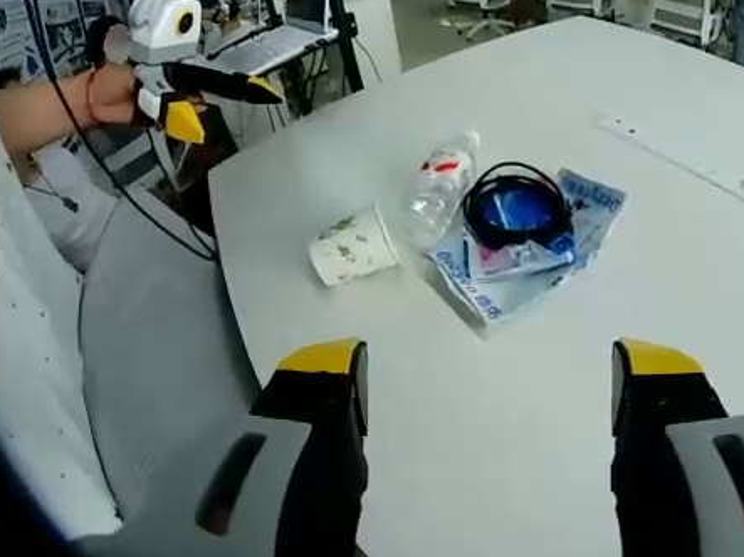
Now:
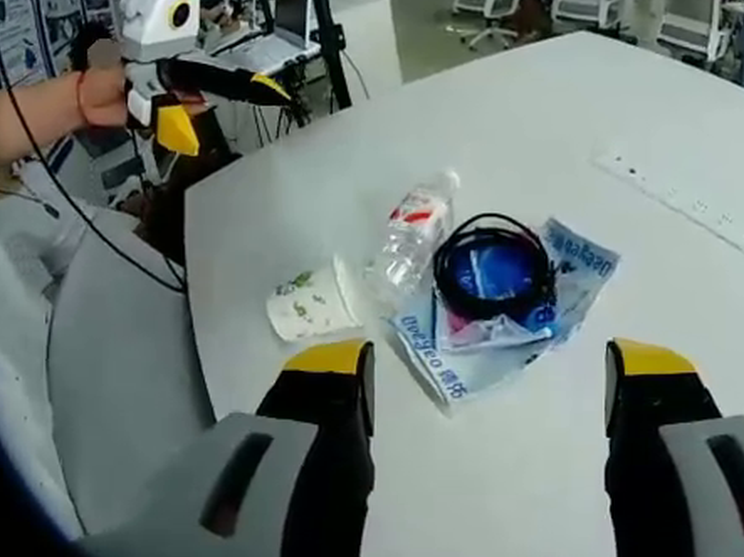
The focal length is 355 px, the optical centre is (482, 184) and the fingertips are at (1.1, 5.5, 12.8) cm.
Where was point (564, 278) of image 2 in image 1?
[579, 214]
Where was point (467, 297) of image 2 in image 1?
[496, 230]
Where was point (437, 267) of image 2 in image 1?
[466, 209]
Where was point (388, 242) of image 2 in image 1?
[422, 189]
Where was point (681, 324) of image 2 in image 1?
[683, 267]
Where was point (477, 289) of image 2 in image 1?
[504, 223]
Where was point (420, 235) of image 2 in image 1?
[450, 182]
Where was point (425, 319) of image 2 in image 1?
[458, 254]
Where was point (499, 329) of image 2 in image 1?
[527, 255]
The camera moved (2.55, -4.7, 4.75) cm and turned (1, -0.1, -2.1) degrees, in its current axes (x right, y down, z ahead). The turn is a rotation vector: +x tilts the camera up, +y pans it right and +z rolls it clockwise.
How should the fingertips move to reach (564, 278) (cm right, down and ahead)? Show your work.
In image 1: (579, 214)
Lens distortion: small
Corrected for the turn = (579, 214) rotated by (-1, 0.1, 2.1) degrees = (579, 224)
Parallax in y = 224 - 278 = -54 px
Pixels from centre = 224 - 184 = 40 px
Depth = (focal length · move down - pixels from centre · move ahead) / parallax = (355 · (-4.7) - 40 · 4.75) / (-54) = (-1668.5 - 190) / (-54) = -1858.5 / (-54) = 34.4 cm
Right of the camera ≈ 8.3 cm
Down from the camera ≈ 9.6 cm
Offset = (right, down, depth) - fingertips = (8.3, 9.6, 34.4) - (1.1, 5.5, 12.8) = (7.2, 4.1, 21.6) cm
Between the fingers? no
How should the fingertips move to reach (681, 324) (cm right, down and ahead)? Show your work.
In image 1: (683, 267)
Lens distortion: too large to triangulate
Estimated depth ≈ 28.9 cm
Right of the camera ≈ 19.5 cm
Down from the camera ≈ 13.8 cm
Offset = (right, down, depth) - fingertips = (19.5, 13.8, 28.9) - (1.1, 5.5, 12.8) = (18.4, 8.3, 16.1) cm
Between the fingers? no
